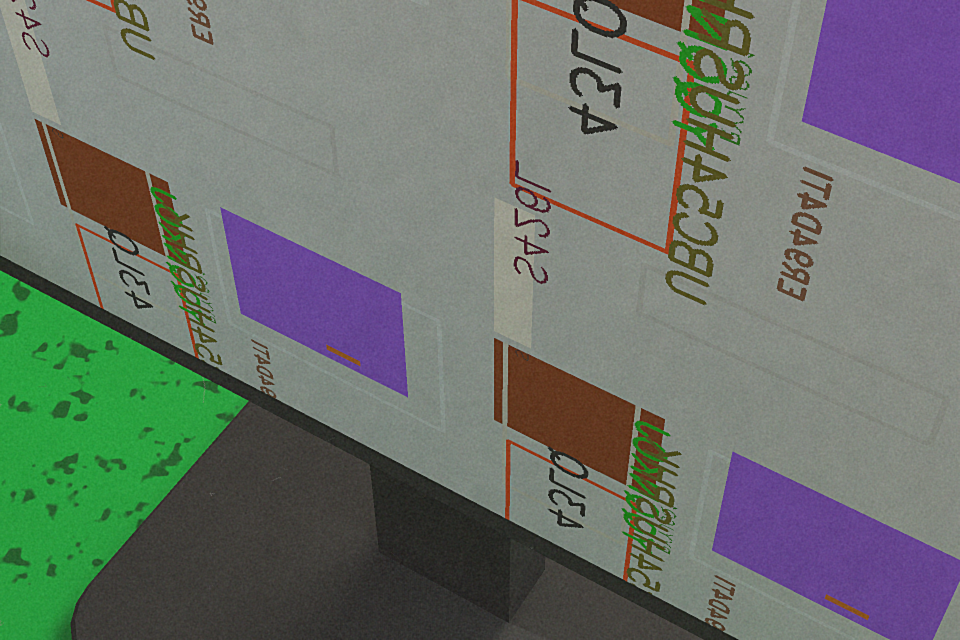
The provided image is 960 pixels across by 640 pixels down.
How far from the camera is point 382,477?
0.529 meters

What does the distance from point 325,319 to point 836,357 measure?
16.5cm

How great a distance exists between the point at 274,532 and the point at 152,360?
10.5cm

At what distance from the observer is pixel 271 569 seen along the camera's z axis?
0.567 meters

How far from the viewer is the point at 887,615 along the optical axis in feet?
1.325

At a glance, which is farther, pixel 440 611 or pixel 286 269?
pixel 440 611

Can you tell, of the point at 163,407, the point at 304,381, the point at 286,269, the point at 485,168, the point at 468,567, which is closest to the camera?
the point at 485,168

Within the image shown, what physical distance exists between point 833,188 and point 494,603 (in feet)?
0.904

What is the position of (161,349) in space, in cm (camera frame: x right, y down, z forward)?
(-10.7, 1.0, 53.1)

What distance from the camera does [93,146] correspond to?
460 millimetres

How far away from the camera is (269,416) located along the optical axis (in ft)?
2.001

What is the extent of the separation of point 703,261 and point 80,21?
7.21 inches

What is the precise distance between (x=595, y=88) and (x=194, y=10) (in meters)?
0.114

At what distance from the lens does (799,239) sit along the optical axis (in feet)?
1.072

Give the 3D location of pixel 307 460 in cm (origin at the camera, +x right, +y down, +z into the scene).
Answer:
(-6.5, 5.3, 59.7)

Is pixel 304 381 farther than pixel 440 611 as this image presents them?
No

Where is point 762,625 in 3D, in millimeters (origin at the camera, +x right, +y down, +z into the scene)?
(79, 86, 441)

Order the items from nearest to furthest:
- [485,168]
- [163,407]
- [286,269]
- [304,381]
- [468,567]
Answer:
[485,168], [286,269], [304,381], [468,567], [163,407]

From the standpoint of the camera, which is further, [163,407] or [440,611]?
[163,407]

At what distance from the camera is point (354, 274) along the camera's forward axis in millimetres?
431

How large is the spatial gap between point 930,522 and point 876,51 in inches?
5.21

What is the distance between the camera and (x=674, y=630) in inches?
21.68

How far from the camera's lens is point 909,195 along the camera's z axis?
0.302 metres
